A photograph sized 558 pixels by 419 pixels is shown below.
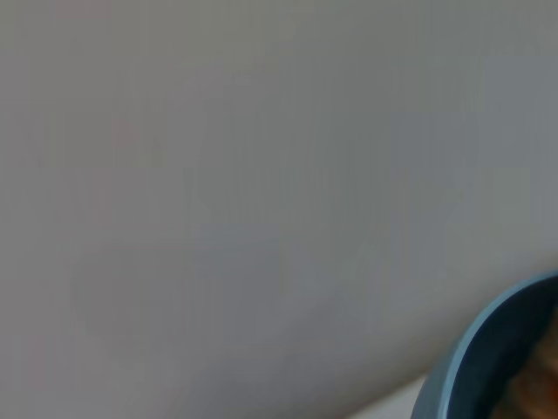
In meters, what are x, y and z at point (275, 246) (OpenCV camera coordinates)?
(0.001, 0.017, 0.260)

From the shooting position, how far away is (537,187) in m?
0.340

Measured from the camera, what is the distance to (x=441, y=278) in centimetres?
34.1

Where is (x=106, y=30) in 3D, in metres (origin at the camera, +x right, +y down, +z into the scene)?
(-0.054, -0.059, 0.174)

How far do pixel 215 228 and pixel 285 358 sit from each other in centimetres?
11.1

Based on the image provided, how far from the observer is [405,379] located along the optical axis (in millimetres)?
378

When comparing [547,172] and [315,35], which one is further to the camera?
[547,172]

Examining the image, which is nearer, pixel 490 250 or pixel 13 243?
pixel 13 243

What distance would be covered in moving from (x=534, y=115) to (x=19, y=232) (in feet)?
0.880

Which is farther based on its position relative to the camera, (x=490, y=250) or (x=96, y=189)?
(x=490, y=250)

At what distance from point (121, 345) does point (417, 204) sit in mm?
170

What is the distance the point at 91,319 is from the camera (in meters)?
0.232

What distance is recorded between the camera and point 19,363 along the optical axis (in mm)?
226

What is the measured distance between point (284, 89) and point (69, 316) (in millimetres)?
131

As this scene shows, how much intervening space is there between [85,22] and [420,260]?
0.755ft

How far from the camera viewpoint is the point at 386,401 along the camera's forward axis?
0.344m

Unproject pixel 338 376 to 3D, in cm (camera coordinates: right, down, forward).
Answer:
(4.2, 10.5, 34.1)

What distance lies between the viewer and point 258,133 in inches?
8.64

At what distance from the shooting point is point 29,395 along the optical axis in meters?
0.237

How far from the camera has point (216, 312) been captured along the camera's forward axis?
0.867 ft

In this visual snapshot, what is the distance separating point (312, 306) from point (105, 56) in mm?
176
